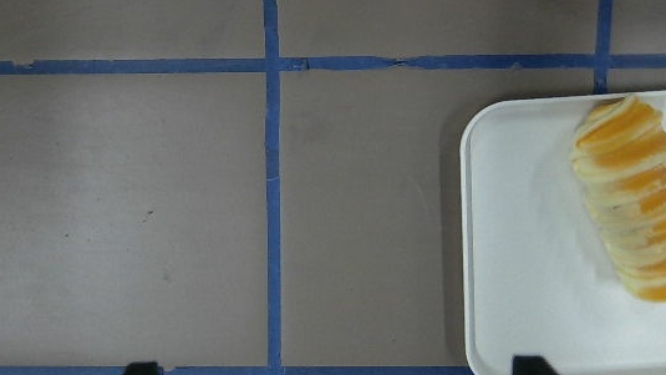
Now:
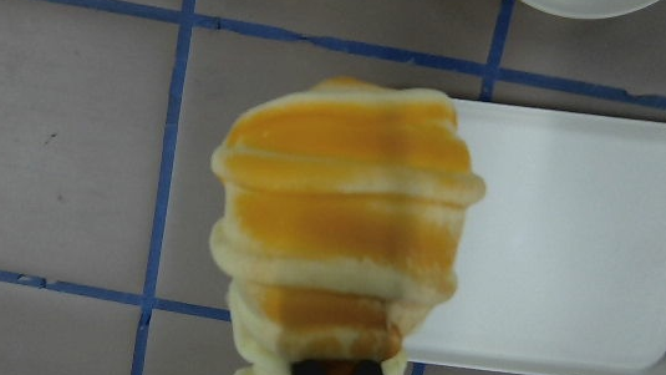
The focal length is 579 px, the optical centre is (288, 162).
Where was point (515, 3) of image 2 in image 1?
out of view
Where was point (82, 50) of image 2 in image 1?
[168, 117]
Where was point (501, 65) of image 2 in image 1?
[611, 52]
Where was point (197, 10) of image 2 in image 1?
[282, 54]
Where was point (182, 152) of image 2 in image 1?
[288, 205]
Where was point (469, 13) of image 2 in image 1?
[569, 3]
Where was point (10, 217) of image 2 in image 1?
[116, 307]
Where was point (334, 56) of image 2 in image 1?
[433, 75]
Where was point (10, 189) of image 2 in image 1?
[112, 278]
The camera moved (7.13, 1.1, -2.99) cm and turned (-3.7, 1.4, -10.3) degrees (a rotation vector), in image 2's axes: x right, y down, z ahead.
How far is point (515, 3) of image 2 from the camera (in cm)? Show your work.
Same point in image 1: out of view, so can't triangulate
Depth ≈ 43.4 cm
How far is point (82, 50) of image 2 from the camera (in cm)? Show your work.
Same point in image 1: (168, 117)
Lens distortion: small
Corrected for the turn = (168, 117) rotated by (3.7, -1.4, 10.3) degrees = (166, 57)
Parallax in x = 166 − 82 = 84 px
Pixels from centre = 166 − 288 = -122 px
Depth = (focal length × move right − pixels from centre × move ahead) / parallax = (579 × 7.13 − (-122) × (-2.99)) / 84 = (4128.27 − 364.78) / 84 = 3763.49 / 84 = 44.8 cm
